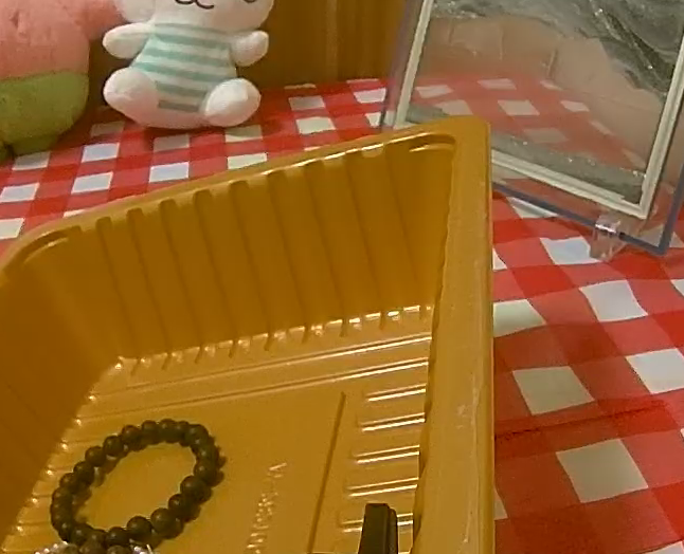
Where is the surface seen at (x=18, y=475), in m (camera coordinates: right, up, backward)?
(-0.110, -0.064, -0.245)

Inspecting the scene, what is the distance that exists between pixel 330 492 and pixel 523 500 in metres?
0.08

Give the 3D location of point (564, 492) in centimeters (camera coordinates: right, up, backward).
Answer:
(7.7, -7.5, -26.2)

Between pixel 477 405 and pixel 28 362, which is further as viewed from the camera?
pixel 28 362

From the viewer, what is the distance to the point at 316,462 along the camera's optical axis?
0.745ft

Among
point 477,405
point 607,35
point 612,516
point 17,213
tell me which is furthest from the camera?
point 17,213

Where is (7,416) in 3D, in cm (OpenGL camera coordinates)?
(-11.5, -4.5, -25.1)

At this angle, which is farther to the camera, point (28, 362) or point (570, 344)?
point (570, 344)

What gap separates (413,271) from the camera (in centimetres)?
28.2

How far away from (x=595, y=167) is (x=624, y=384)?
142 millimetres

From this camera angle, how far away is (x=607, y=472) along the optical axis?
0.881ft

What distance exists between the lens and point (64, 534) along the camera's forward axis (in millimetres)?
223

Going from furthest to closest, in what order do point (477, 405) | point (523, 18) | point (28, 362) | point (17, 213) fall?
point (17, 213) > point (523, 18) > point (28, 362) > point (477, 405)

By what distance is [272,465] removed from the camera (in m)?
0.23

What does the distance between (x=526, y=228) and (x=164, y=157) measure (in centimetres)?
26.1

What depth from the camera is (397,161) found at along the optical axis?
27.0 cm

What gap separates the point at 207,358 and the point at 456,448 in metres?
0.19

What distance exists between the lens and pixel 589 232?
426mm

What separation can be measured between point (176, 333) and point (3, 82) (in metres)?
0.31

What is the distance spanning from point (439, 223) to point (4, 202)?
1.155 ft

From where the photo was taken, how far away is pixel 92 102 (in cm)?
60.4

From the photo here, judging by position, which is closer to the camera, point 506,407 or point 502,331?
point 506,407

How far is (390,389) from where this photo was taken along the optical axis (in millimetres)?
251
